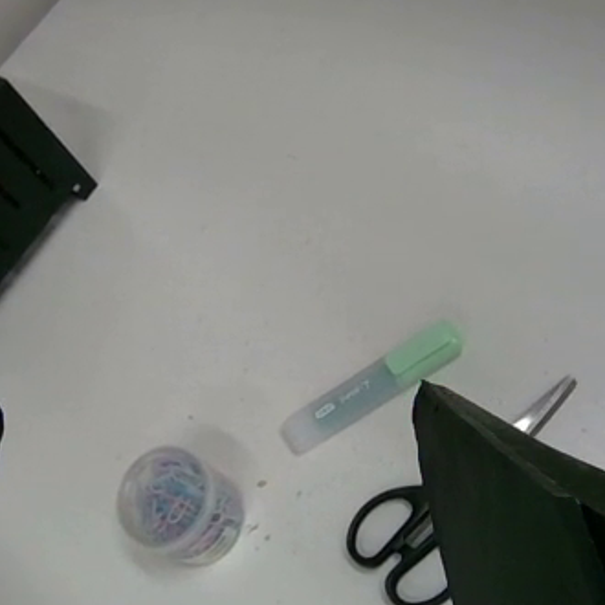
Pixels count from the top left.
Query: Suppose the scissors gets nudged to the right in the picture; would it end up more centred?
Options: yes | no
Result: no
Query: Would you be wrong to say the scissors is in neither the centre nor the left of the picture?
Options: no | yes
Result: no
